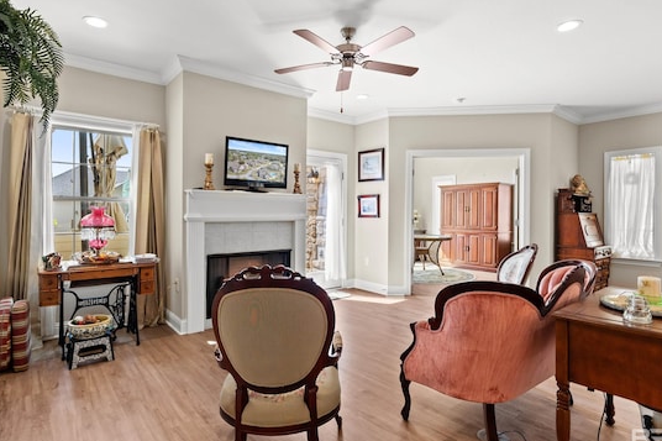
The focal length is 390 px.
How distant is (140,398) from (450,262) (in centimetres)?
815

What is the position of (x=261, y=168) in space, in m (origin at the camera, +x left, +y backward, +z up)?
(0.82, -4.50, 0.61)

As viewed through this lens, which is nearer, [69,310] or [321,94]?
[69,310]

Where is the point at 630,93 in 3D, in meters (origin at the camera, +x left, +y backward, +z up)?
(-3.92, -5.19, 1.67)

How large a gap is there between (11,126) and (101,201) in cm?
104

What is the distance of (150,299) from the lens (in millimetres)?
4190

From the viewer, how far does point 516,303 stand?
193 centimetres

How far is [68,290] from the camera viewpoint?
3.48 m

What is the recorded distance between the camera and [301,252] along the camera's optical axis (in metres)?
4.87

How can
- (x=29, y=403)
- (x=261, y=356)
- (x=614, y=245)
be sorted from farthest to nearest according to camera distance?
1. (x=614, y=245)
2. (x=29, y=403)
3. (x=261, y=356)

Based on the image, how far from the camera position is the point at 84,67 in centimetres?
386

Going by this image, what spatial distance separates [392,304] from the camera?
543 cm

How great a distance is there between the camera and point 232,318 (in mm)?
1588

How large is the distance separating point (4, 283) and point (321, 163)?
169 inches

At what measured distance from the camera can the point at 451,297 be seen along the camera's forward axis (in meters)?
2.08

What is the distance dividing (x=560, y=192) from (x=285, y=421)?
222 inches

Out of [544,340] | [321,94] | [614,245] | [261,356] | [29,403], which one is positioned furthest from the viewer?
[614,245]

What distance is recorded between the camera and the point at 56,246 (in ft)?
12.7

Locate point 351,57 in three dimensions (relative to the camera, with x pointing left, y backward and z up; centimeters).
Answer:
(-17, -330, 139)

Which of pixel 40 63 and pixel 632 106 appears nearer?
pixel 40 63

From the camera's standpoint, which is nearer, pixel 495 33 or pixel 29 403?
pixel 29 403

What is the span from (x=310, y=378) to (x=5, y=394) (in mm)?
2426

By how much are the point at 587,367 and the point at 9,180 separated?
4507mm
